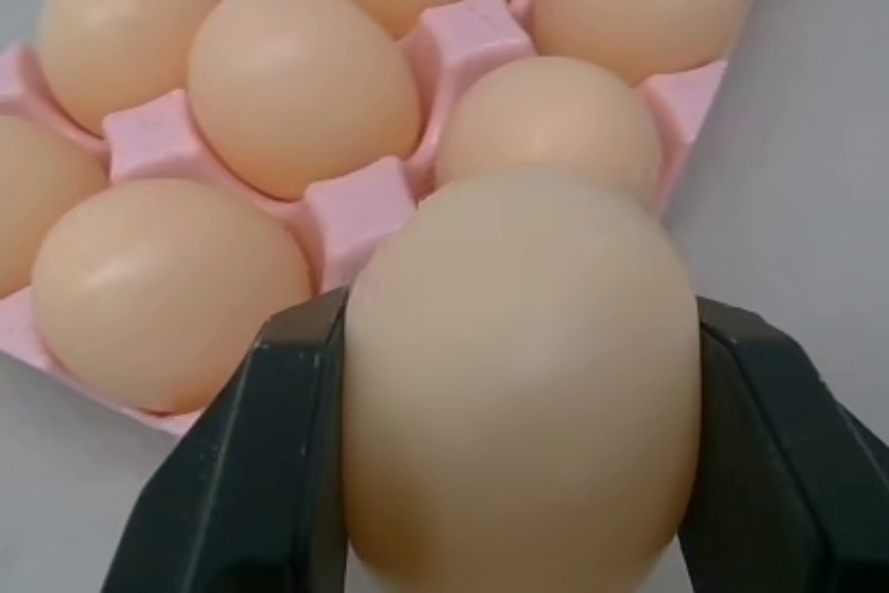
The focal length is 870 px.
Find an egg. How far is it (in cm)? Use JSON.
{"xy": [160, 280], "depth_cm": 12.2}
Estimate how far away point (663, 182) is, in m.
0.145
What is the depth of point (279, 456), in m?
0.066
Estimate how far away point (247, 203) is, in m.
0.134
